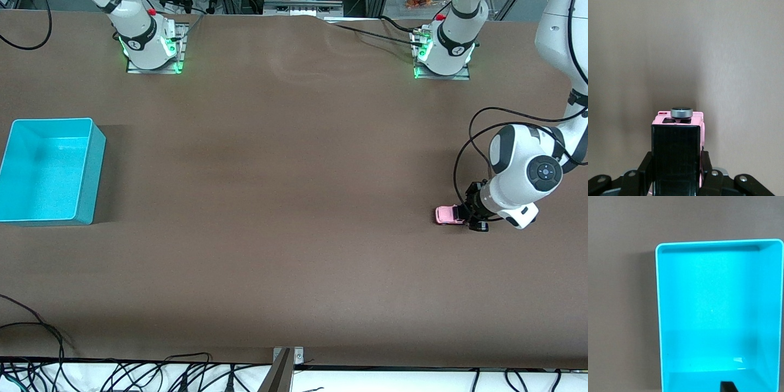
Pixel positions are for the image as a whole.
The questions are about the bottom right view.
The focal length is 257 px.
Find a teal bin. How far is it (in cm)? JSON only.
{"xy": [718, 244], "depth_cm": 50.2}
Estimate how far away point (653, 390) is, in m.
0.636
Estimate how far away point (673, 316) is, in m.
0.603
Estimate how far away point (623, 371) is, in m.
0.627
